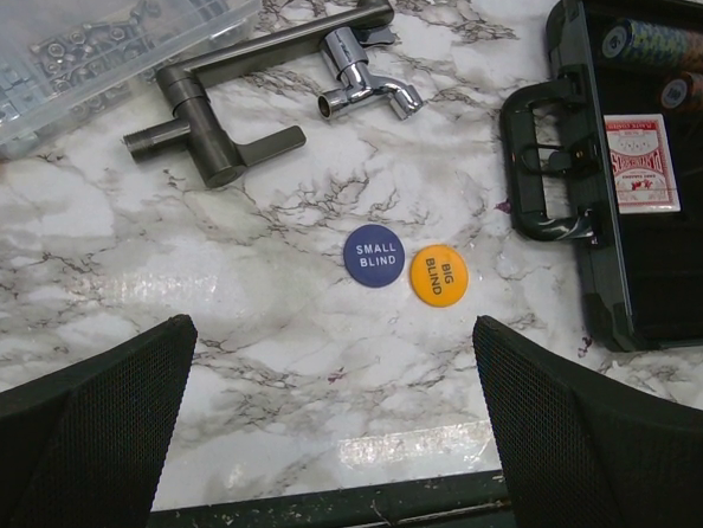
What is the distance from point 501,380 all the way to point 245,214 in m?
0.246

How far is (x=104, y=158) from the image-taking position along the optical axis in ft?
1.023

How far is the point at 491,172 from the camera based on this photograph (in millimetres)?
396

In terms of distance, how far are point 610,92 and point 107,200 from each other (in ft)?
1.473

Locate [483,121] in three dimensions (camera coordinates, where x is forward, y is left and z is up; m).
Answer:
(0.403, -0.115, 0.124)

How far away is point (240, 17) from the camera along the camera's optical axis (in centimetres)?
34.3

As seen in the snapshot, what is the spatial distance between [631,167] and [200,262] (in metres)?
0.370

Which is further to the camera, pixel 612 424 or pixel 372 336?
pixel 372 336

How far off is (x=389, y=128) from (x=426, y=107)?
0.041m

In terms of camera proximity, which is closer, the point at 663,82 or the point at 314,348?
the point at 314,348

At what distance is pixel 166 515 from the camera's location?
28.5 centimetres

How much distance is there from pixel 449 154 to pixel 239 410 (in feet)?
0.845

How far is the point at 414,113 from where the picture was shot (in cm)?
38.5

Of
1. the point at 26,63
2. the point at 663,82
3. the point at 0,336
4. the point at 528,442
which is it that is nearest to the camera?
the point at 528,442

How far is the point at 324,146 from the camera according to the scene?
0.358 meters

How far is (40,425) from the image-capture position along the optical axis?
7.7 cm

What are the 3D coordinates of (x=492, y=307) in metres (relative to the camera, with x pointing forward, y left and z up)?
(0.373, -0.114, -0.035)

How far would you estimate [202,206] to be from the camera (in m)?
0.324

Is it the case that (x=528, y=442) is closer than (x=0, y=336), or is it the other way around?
(x=528, y=442)

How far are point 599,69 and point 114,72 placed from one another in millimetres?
415

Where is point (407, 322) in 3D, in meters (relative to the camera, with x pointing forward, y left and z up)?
(0.350, -0.042, -0.044)

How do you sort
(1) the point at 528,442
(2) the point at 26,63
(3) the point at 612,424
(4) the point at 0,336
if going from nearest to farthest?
1. (3) the point at 612,424
2. (1) the point at 528,442
3. (4) the point at 0,336
4. (2) the point at 26,63

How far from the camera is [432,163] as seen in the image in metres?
0.381
